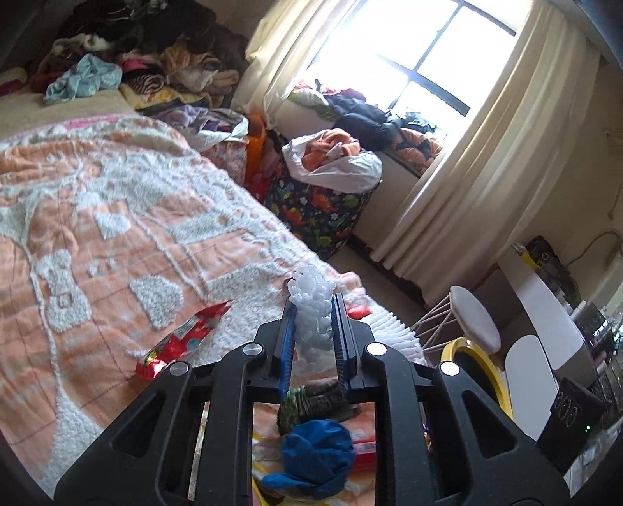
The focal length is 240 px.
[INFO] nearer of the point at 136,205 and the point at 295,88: The point at 136,205.
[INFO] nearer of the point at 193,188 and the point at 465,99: The point at 193,188.
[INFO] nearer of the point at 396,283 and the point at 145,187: The point at 145,187.
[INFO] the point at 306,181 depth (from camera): 1.05 meters.
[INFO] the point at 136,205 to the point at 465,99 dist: 2.36 meters.
